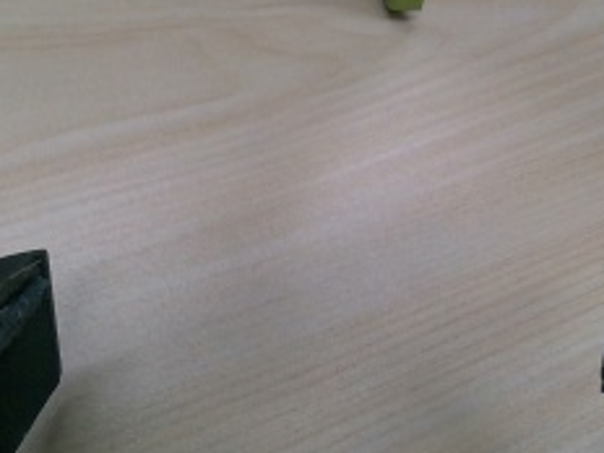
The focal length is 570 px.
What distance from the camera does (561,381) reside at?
0.392 ft

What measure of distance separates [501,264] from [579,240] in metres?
0.02

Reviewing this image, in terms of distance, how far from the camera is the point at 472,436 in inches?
4.31

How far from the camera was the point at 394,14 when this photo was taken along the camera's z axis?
0.17 m

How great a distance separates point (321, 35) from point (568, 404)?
0.375 ft

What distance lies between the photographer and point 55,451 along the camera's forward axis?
0.10 m

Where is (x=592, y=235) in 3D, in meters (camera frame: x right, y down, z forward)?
(0.072, 0.002, 0.143)

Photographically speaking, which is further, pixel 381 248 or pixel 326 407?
pixel 381 248

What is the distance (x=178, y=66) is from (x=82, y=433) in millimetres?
94

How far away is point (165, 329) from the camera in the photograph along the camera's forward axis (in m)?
0.11

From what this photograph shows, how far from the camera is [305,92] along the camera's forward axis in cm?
15.1

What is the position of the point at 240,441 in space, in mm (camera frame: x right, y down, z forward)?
(-11, 39, 102)

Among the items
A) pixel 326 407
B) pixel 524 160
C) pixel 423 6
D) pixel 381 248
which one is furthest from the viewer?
pixel 423 6

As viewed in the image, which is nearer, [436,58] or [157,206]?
[157,206]

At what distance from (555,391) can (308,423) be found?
2.08 inches

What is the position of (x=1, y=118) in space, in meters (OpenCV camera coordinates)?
(-0.070, -0.025, 0.129)

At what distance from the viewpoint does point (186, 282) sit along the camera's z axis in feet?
0.38

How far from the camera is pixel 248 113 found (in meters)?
0.14

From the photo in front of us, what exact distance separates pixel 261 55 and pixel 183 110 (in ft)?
0.10

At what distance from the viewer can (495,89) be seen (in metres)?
0.17

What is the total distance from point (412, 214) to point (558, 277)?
0.04m

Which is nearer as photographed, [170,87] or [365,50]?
[170,87]

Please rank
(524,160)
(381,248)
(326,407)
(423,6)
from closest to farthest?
(326,407)
(381,248)
(524,160)
(423,6)
